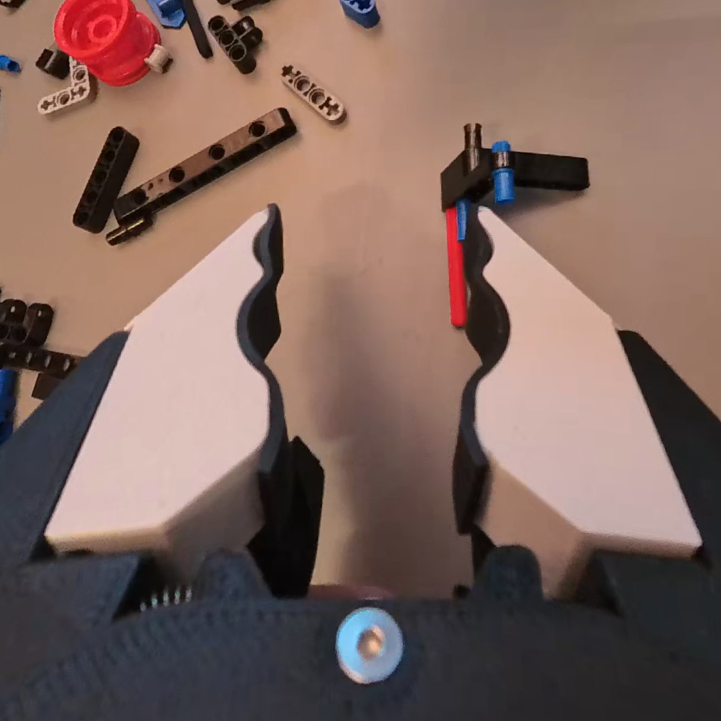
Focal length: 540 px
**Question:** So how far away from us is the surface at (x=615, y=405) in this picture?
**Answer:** Close to 7.9 centimeters.

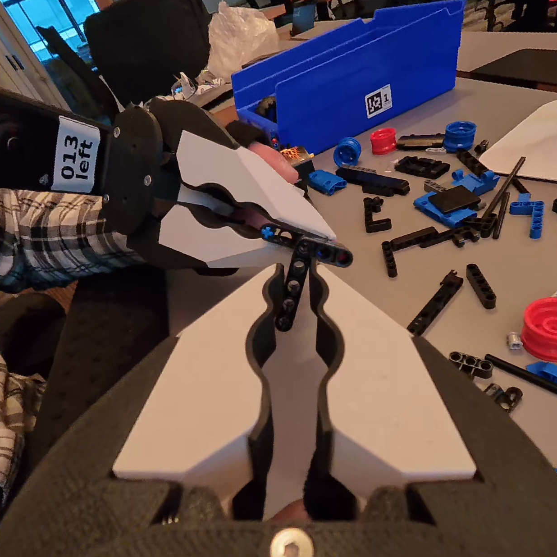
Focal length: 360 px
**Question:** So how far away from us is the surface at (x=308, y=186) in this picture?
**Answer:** Close to 44.9 centimeters.

